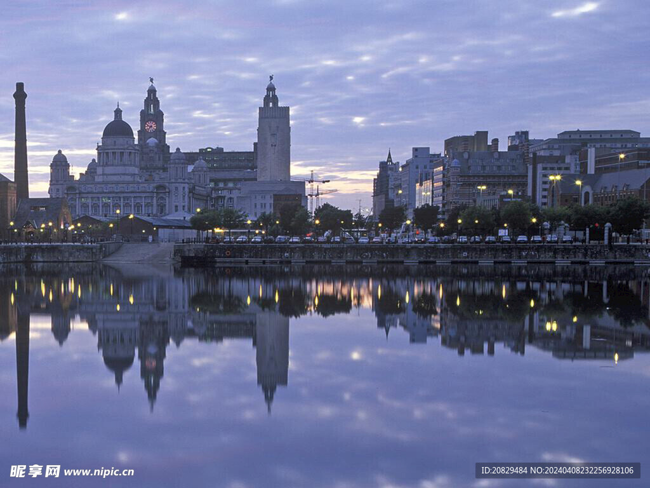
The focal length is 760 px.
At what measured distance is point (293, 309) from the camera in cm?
4619

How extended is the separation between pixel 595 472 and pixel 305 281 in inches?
2123

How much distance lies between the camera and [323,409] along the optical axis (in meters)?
21.5

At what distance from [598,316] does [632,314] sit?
9.20 feet

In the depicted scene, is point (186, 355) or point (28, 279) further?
point (28, 279)

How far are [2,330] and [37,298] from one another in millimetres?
16504

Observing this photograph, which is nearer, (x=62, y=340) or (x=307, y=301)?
(x=62, y=340)

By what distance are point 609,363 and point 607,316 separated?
14.5m

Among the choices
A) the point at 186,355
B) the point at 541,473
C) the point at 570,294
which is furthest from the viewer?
the point at 570,294

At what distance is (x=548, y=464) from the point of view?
17.0 m

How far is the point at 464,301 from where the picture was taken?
50062 mm

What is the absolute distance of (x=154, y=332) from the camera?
121 feet

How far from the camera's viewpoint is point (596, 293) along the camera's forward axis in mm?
56375

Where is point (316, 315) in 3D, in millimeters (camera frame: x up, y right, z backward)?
(-4107, -493, -43438)

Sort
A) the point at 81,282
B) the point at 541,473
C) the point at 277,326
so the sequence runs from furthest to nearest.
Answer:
the point at 81,282, the point at 277,326, the point at 541,473

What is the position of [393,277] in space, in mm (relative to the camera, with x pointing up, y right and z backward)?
(-3336, 6832, -75625)

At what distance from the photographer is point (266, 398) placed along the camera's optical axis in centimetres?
2277

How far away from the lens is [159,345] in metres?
33.0

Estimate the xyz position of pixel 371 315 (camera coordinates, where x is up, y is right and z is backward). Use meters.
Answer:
(-4.12, 2.69, -43.62)

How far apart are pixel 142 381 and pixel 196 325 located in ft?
47.7

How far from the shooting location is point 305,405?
22.0m

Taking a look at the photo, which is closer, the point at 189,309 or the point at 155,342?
the point at 155,342

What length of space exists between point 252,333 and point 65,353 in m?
8.99
